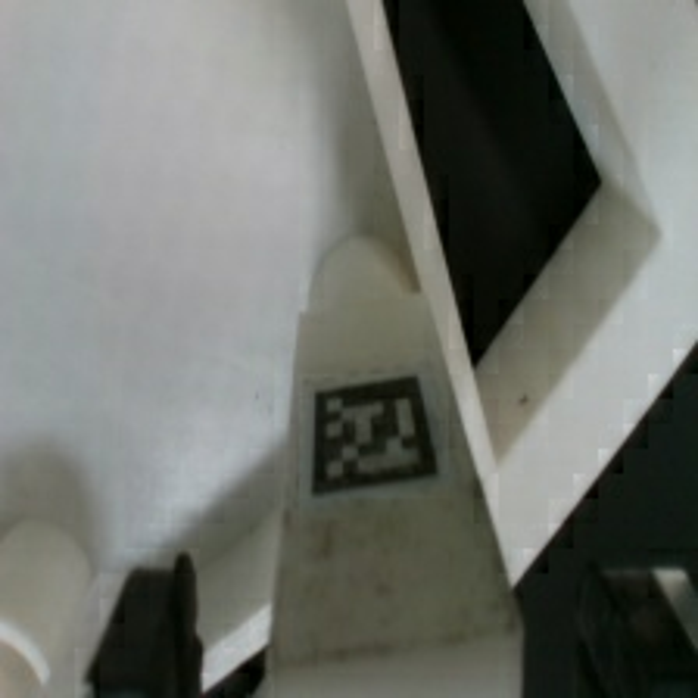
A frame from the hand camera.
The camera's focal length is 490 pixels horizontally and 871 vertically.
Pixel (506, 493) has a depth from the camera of 12.9 cm.
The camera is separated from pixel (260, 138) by 13.1 cm.
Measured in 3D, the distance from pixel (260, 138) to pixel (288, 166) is 0.8 cm.
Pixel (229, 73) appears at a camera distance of 12.8 cm.
